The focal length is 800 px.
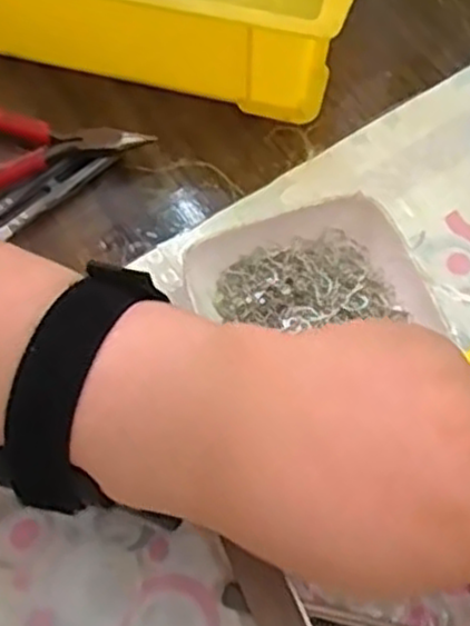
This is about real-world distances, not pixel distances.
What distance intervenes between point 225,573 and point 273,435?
0.108 meters

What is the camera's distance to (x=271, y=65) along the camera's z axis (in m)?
0.369

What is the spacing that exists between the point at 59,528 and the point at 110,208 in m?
0.147

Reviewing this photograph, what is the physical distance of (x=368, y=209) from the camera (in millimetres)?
358

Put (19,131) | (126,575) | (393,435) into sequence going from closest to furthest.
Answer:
(393,435), (126,575), (19,131)

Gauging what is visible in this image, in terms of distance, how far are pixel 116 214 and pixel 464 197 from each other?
0.555 feet

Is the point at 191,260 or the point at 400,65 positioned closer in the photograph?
the point at 191,260

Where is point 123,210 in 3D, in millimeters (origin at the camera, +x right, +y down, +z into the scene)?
(-54, -50, 383)

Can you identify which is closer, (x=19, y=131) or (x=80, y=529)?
(x=80, y=529)

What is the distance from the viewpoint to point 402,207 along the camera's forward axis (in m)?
0.385

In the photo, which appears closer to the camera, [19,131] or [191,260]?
[191,260]

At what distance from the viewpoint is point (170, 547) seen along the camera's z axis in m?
0.322

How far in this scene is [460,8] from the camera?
0.437 meters

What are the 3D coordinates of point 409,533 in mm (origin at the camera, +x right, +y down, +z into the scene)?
(47, 58, 222)

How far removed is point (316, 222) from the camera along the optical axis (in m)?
0.361

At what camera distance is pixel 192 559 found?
31.9 centimetres

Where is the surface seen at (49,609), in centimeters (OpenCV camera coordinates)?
(-6.9, 10.8, 31.2)

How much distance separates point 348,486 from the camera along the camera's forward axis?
0.224 metres

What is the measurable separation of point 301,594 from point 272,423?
0.347ft

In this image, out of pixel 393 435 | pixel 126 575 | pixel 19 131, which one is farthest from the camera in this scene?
pixel 19 131

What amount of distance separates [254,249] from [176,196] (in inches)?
2.08

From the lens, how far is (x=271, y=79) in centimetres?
37.9

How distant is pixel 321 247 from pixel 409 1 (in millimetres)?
176
